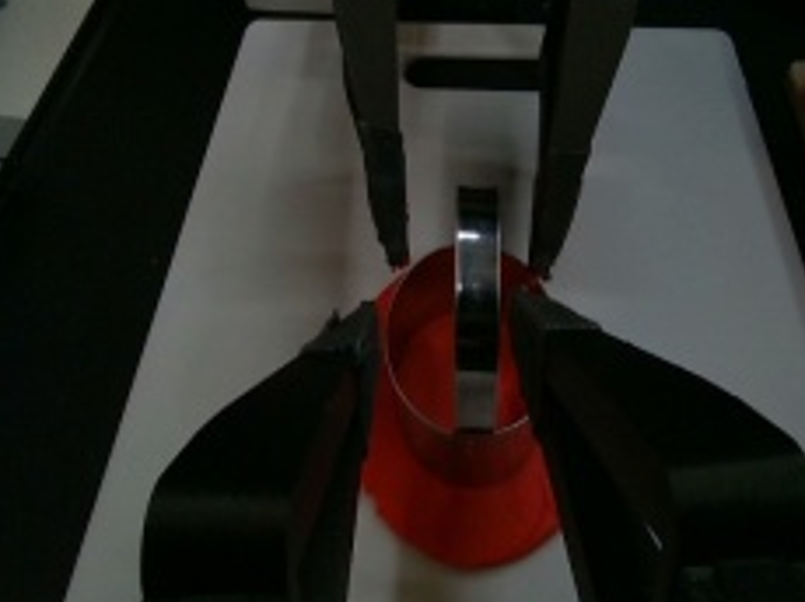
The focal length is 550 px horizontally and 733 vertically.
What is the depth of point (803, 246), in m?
0.24
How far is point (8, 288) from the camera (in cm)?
24.8
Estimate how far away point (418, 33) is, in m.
0.32
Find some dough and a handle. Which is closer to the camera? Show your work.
Dough: pixel (456, 495), depth: about 19.3 cm
Handle: pixel (470, 281), depth: about 15.6 cm
Depths: 15.6 < 19.3
Answer: handle
